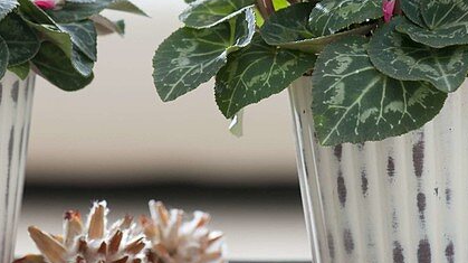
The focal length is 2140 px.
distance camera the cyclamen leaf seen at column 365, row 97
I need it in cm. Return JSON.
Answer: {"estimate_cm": 92.6}
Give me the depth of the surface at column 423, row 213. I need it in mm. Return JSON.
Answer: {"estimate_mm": 954}
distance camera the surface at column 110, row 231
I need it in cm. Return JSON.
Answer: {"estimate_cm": 99.3}
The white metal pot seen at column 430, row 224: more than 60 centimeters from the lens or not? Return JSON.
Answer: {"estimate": true}
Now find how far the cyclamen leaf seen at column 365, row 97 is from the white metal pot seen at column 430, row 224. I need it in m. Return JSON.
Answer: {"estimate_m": 0.071}
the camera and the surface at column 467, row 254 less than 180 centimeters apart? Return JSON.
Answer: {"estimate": true}
